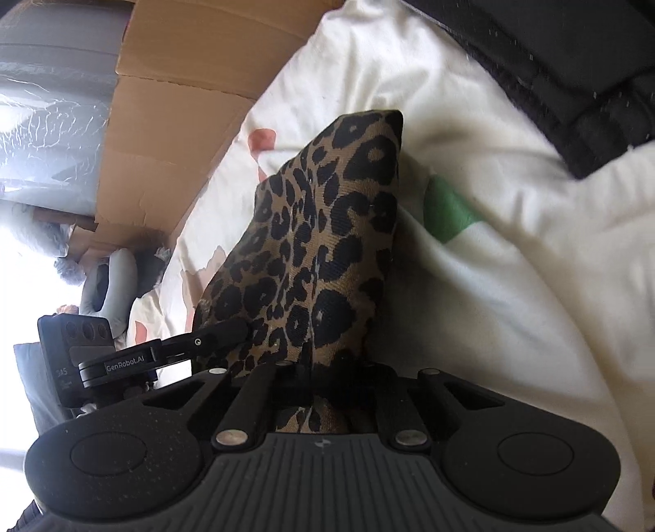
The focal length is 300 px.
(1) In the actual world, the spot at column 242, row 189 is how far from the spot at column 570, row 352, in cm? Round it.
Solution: 34 cm.
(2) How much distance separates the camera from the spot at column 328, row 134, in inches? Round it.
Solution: 5 in.
